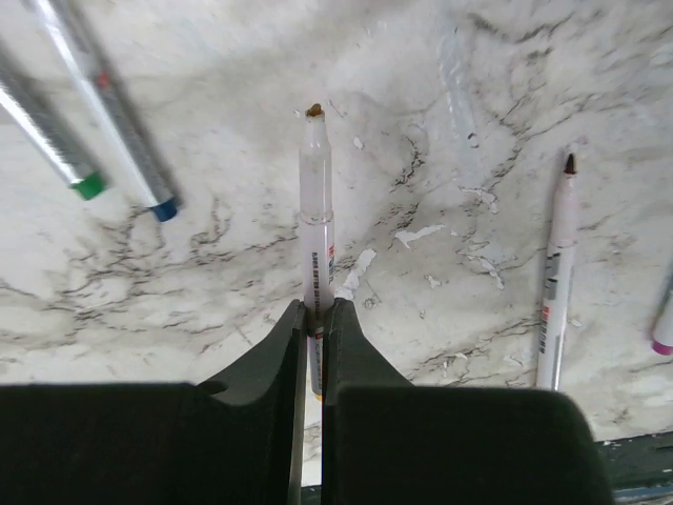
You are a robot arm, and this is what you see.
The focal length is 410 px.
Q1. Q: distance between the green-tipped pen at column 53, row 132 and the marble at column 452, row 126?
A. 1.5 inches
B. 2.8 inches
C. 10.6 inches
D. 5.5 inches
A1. D. 5.5 inches

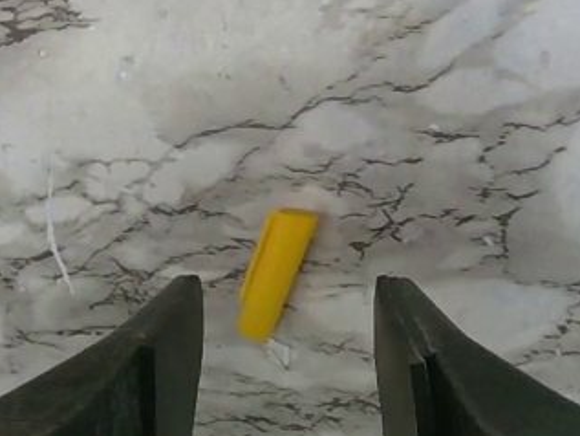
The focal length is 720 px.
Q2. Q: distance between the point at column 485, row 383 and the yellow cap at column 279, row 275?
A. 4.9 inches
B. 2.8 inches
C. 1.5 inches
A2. A. 4.9 inches

